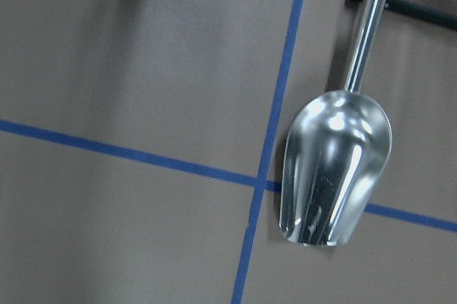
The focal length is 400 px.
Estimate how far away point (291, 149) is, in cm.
37.3
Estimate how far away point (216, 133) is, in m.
0.394
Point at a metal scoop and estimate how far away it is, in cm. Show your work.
Position in the image: (337, 151)
Opposite edges: (311, 102), (391, 139)
Size in the image = √((391 - 311)² + (139 - 102)²) = 88 px
Actual size ≈ 7.9 cm
Depth = focal length × actual size / size in the image = 400 × 7.9 / 88 = 35.9 cm
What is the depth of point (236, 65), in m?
0.397
